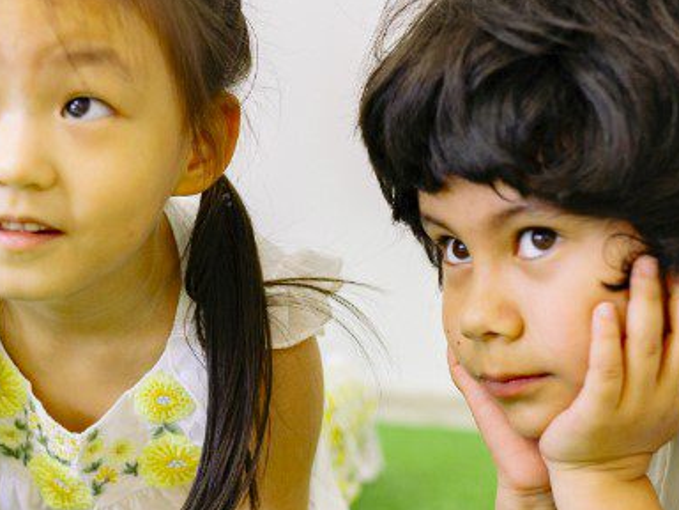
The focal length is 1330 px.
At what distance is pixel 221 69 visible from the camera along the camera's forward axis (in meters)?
0.89

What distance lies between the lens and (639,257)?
674 millimetres

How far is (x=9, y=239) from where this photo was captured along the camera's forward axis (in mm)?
782

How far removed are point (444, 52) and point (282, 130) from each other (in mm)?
1669

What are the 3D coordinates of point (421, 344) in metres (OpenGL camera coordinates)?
(0.15, -0.17, -2.47)

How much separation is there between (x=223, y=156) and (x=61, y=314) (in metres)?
0.15

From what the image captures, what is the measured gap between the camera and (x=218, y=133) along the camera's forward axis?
0.89m

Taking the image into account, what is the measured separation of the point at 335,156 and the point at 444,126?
5.51ft

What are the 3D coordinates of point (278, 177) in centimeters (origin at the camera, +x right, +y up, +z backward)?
(-11, 14, -237)

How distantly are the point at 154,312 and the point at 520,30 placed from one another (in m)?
0.36

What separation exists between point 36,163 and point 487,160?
266mm

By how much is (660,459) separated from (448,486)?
0.83m

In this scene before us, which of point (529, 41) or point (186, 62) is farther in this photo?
point (186, 62)

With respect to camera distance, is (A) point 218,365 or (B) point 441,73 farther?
(A) point 218,365

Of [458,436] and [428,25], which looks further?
[458,436]

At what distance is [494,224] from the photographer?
693 mm

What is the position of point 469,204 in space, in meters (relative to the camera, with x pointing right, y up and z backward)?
(0.07, 0.03, -0.70)

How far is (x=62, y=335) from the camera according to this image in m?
0.92

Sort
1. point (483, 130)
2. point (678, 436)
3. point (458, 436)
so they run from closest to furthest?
point (483, 130) < point (678, 436) < point (458, 436)

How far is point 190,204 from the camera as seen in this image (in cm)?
103

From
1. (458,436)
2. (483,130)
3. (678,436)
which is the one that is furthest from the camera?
(458,436)

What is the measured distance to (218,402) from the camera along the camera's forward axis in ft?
2.87

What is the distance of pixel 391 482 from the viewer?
162 centimetres
